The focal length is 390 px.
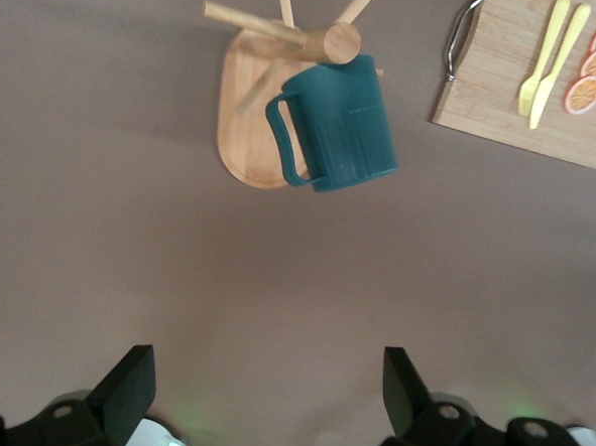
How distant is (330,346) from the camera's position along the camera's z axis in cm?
72.3

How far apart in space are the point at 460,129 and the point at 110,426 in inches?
23.38

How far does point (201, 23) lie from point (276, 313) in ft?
1.486

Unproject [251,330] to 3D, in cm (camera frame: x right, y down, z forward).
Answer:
(-8.0, 18.6, 67.3)

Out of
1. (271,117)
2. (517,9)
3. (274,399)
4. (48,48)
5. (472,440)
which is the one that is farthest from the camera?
(274,399)

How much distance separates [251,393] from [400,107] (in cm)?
56.5

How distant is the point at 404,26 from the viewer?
530mm

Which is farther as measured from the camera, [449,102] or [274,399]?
[274,399]

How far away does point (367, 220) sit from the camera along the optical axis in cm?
63.5

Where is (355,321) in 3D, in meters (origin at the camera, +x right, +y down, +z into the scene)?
(0.104, 0.180, 0.711)

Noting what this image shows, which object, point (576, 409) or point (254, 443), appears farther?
point (576, 409)

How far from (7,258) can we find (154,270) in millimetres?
199

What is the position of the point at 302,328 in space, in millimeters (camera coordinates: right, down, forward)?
(7, 188, 693)

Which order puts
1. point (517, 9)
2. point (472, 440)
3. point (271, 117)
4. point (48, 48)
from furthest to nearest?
point (517, 9), point (48, 48), point (271, 117), point (472, 440)

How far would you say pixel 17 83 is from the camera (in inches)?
18.25

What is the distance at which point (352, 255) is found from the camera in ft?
2.149

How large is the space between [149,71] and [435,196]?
46.4 centimetres

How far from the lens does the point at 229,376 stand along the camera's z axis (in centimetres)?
70.2

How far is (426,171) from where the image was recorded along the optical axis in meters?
0.622

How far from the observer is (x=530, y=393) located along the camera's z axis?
35.40 inches

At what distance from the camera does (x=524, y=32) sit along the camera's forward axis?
0.549m

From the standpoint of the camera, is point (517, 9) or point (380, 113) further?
point (517, 9)

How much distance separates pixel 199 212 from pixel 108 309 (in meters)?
0.215
